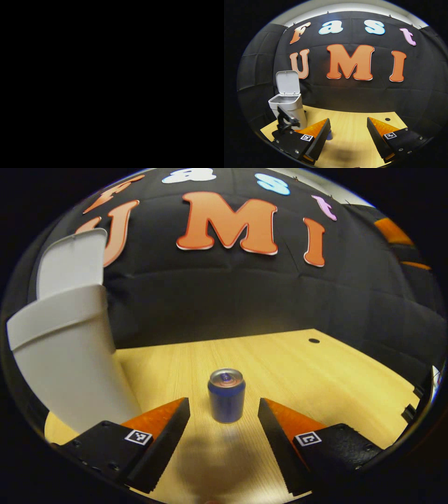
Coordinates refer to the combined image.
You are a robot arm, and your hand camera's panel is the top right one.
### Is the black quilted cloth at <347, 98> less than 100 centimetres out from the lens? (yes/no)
Yes

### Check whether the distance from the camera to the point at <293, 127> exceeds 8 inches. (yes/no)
Yes

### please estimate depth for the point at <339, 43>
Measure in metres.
Approx. 0.516 metres

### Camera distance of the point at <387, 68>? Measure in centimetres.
Approx. 47.1 centimetres

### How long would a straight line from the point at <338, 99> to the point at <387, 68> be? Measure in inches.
Approx. 20.5 inches

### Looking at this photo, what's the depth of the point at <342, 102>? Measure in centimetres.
Approx. 65.8 centimetres

